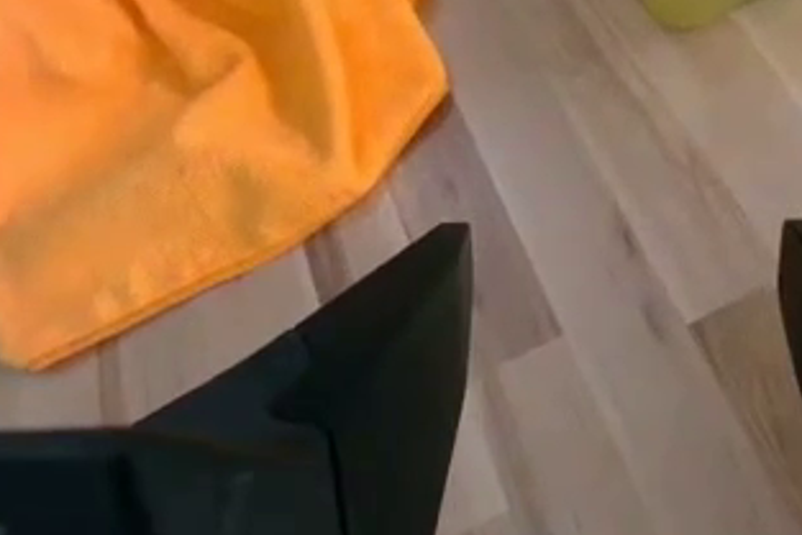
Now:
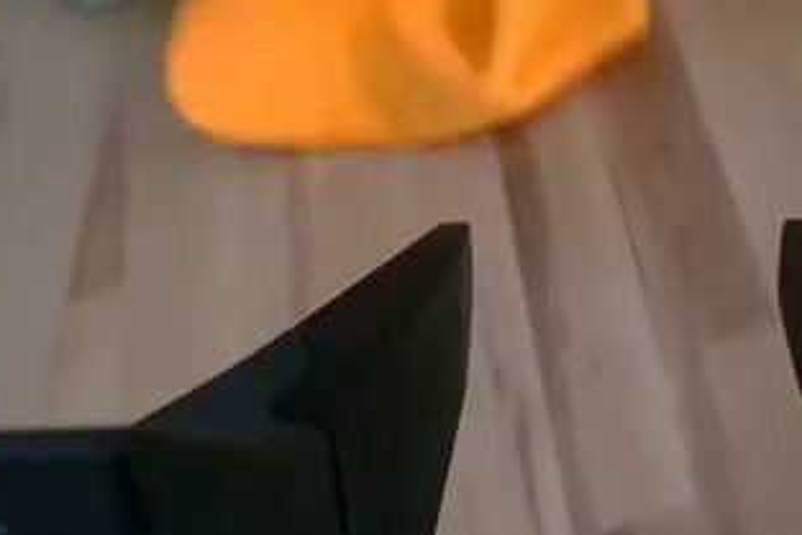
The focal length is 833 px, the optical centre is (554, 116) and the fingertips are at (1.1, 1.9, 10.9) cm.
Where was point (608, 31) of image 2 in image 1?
[422, 97]
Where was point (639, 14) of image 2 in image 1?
[441, 76]
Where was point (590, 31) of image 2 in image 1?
[407, 100]
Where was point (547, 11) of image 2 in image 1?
[359, 89]
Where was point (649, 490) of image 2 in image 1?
[466, 506]
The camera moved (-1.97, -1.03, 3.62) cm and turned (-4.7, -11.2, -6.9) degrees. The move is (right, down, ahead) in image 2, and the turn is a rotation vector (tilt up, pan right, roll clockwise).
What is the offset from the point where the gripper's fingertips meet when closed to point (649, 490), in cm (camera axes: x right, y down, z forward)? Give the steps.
Same point in image 1: (466, 506)
Lens distortion: small
With the camera's turn undone = (466, 506) rotated by (4.7, 11.2, 6.9) degrees = (589, 420)
Parallax in y = 420 - 490 = -70 px
Pixels from centre = 420 - 116 = 304 px
Depth = (focal length × move down - pixels from centre × move ahead) / parallax = (833 × (-1.03) - 304 × 3.62) / (-70) = (-857.99 - 1100.48) / (-70) = -1958.47 / (-70) = 28.0 cm
Right of the camera = (x - centre x) × depth / focal length = (649 - 554) × 28.0 / 833 = 3.2 cm
Down from the camera = (y - centre y) × depth / focal length = (490 - 116) × 28.0 / 833 = 12.6 cm
From the fingertips = (right, down, depth) - fingertips = (3.2, 12.6, 28.0) - (1.1, 1.9, 10.9) = (2.1, 10.7, 17.1) cm
Between the fingers? no
